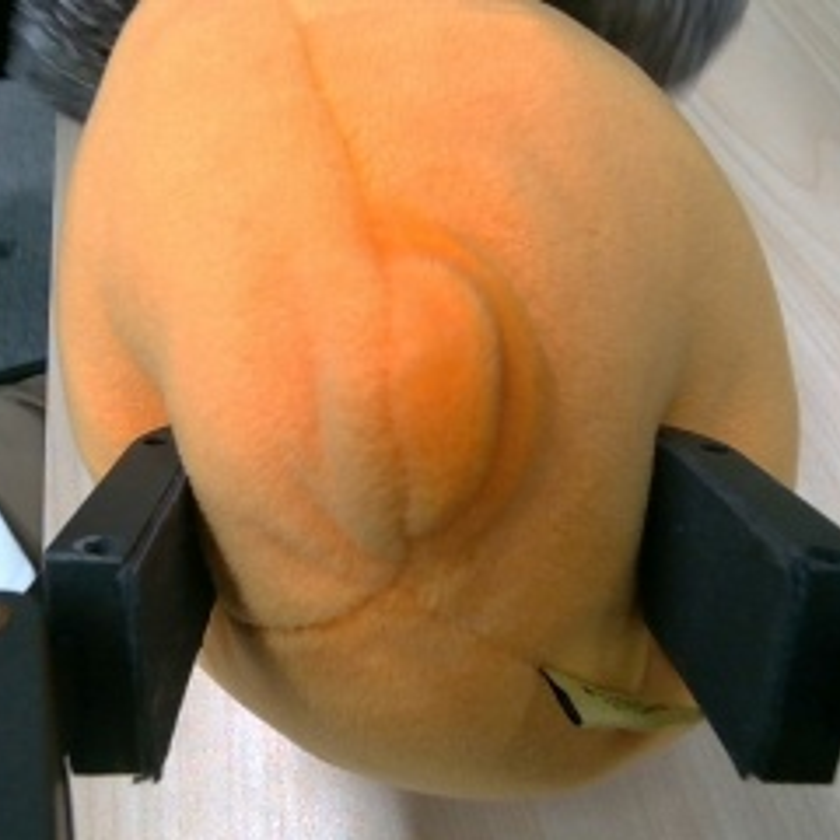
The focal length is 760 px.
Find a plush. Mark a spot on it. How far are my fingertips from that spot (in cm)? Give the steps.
Where the fingertips would meet: at (410, 464), depth ≈ 11.2 cm
Plush: at (414, 281), depth ≈ 7.2 cm
Forward = object depth - fingertip depth = 7.2 - 11.2 = -4.0 cm
Right of the fingertips ≈ -0.3 cm
Down from the fingertips ≈ -2.0 cm
Straight-line distance = sqrt(forward^2 + right^2 + down^2) = sqrt((-4.0)^2 + (-0.3)^2 + (-2.0)^2) = 4.5 cm
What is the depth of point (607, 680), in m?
0.09
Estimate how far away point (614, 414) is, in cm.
8.3
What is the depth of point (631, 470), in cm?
8.6
